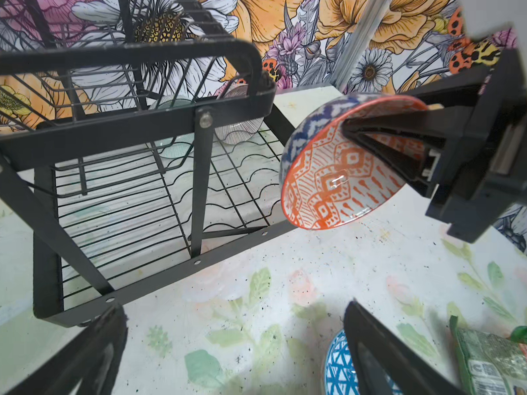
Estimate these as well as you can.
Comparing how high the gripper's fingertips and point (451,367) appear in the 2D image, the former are higher.
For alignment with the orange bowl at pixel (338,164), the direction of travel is right.
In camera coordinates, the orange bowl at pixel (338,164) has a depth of 21.2cm.
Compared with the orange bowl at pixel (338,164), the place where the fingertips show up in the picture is lower.
